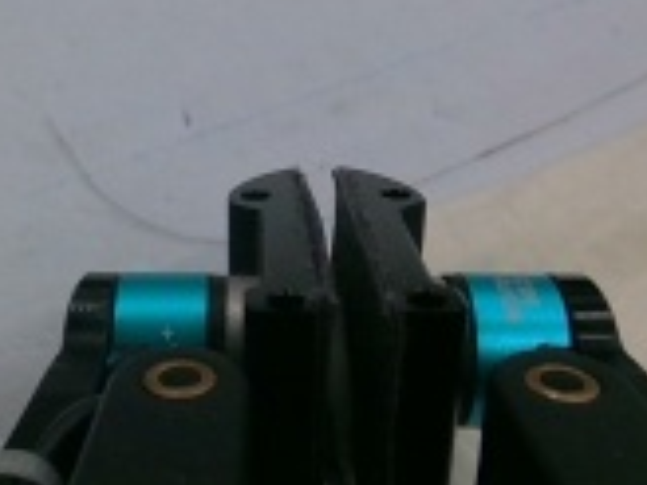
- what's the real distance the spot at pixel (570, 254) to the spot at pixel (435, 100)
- 3.9 centimeters
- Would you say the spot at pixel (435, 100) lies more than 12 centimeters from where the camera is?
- Yes
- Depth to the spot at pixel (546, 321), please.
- 8.4 centimeters
